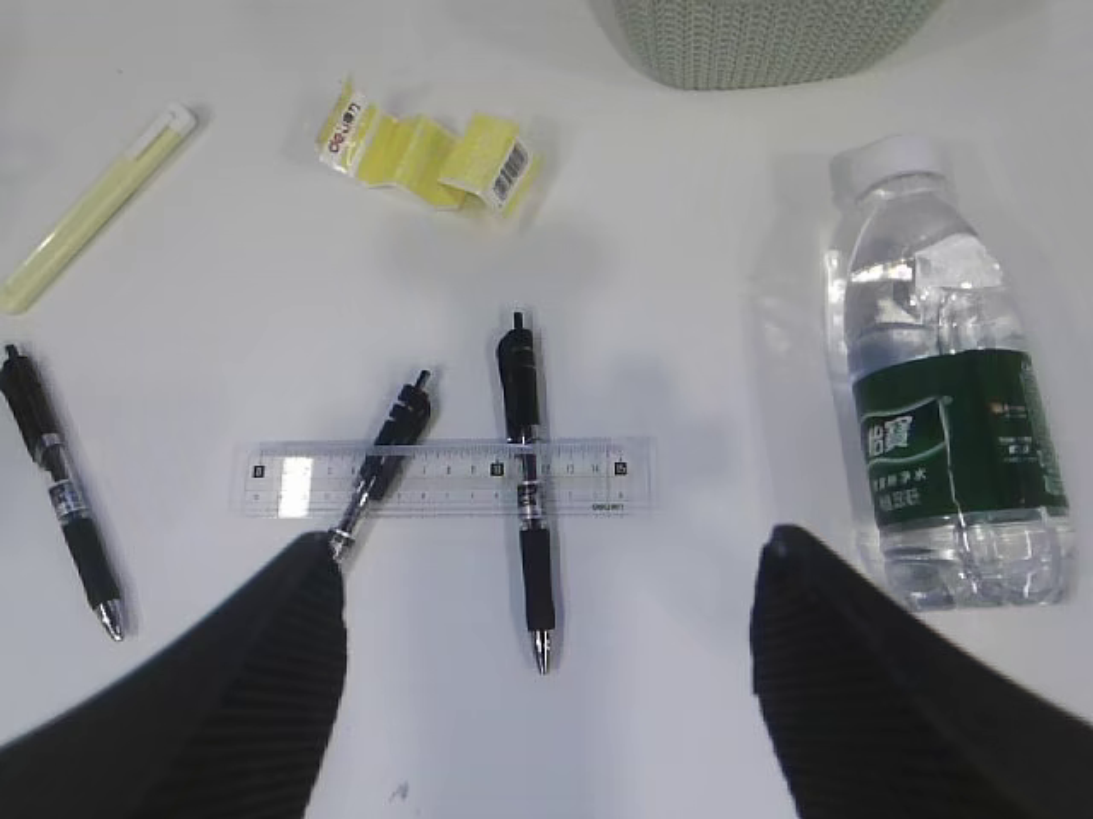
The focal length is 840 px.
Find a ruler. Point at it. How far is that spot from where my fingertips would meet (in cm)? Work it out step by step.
Where the fingertips would meet: pixel (542, 553), depth ≈ 12.1 cm
Ruler: pixel (593, 476), depth ≈ 34.0 cm
Forward = object depth − fingertip depth = 34.0 − 12.1 = 21.9 cm
Right of the fingertips ≈ 1.9 cm
Down from the fingertips ≈ 1.5 cm
Straight-line distance = √(forward² + right² + down²) = √(21.9² + 1.9² + 1.5²) = 22.0 cm
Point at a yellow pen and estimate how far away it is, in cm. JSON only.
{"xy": [173, 127], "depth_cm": 40.6}
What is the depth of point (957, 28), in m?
0.384
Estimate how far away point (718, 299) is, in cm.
36.1
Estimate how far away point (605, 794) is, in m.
0.313
